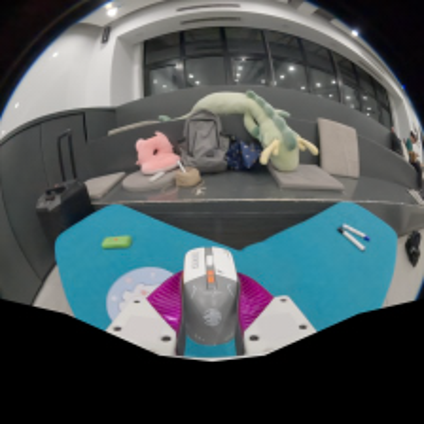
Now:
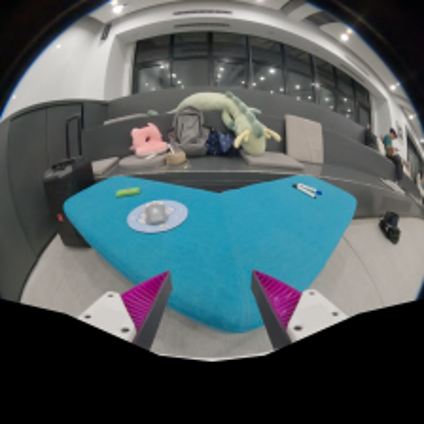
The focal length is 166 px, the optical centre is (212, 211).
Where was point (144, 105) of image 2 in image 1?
[156, 109]
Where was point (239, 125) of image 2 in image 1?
[266, 134]
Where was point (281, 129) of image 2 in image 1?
[313, 136]
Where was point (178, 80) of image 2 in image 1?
[196, 80]
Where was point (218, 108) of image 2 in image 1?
[239, 111]
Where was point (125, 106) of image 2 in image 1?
[135, 112]
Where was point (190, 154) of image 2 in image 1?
[205, 170]
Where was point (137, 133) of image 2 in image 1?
[142, 145]
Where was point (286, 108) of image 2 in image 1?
[315, 109]
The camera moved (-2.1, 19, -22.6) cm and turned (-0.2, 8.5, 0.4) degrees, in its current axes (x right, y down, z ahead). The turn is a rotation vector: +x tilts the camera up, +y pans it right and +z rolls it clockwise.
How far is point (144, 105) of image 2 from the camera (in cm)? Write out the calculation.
Match in image 1: (156, 109)
Lens distortion: too large to triangulate
Estimated depth: about 162.8 cm
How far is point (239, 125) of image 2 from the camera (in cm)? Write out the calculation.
Match in image 1: (266, 134)
Lens distortion: too large to triangulate
Estimated depth: about 112.9 cm
